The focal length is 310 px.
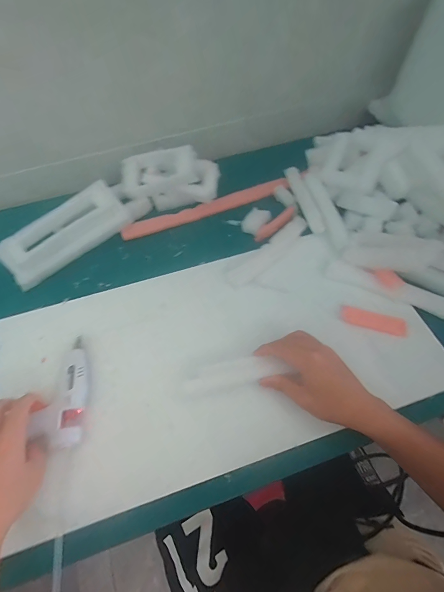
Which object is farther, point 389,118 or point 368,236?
point 389,118

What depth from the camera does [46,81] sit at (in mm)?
609

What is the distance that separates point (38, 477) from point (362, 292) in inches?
18.70

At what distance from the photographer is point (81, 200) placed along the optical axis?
1.691 ft

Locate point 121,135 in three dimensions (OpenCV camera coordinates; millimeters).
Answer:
(-215, -346, 677)

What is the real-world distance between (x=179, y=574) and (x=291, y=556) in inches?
6.14

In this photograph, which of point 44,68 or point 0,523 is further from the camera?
point 44,68

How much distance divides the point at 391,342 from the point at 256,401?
0.21m

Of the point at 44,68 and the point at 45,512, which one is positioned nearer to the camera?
the point at 45,512

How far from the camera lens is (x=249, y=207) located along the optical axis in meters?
0.59

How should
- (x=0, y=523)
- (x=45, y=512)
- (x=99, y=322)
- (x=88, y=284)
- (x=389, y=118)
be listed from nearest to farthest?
1. (x=0, y=523)
2. (x=45, y=512)
3. (x=99, y=322)
4. (x=88, y=284)
5. (x=389, y=118)

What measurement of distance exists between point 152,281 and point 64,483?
0.28 metres

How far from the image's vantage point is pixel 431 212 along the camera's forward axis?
1.675ft

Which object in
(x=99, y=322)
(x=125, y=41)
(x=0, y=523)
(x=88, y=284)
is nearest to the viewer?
(x=0, y=523)

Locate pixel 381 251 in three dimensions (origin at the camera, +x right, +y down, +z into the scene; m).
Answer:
(0.242, -0.067, 0.477)

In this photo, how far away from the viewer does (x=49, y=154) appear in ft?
2.22

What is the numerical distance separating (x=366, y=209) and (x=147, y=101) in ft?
1.58

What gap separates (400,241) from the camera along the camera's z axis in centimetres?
48.1

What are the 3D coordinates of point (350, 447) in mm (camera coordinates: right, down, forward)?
(156, 186, 384)

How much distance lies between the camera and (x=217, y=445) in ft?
1.28

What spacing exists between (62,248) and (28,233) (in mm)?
52

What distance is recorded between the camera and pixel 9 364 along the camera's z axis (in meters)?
0.44

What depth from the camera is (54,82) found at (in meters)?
0.61
